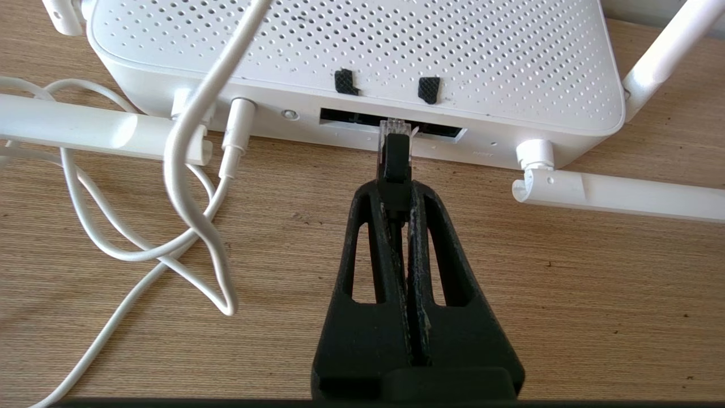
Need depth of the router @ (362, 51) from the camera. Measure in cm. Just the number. 13.5
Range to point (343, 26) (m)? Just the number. 0.138
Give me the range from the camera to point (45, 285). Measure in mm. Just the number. 125
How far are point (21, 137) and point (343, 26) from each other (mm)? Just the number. 115
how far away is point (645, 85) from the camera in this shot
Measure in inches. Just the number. 6.2
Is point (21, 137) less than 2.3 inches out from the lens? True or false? false
